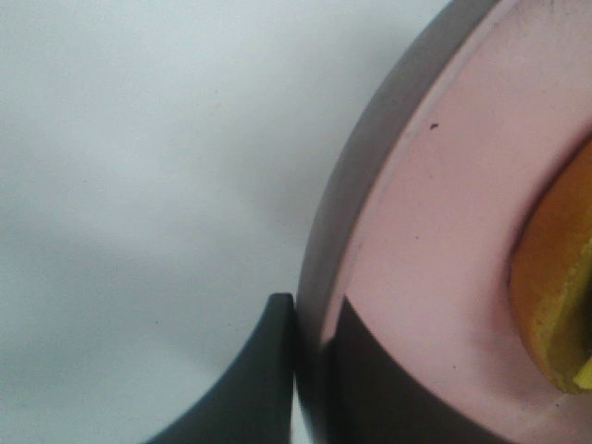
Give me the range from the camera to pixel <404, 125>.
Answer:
Somewhere near 7.9 cm.
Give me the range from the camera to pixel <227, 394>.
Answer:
Somewhere near 7.2 cm.
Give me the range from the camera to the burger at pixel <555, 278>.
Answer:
Somewhere near 13.3 cm.
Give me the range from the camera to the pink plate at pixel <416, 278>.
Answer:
Somewhere near 13.0 cm.
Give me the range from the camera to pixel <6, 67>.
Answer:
Somewhere near 15.6 cm.
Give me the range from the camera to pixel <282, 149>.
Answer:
Somewhere near 20.5 cm.
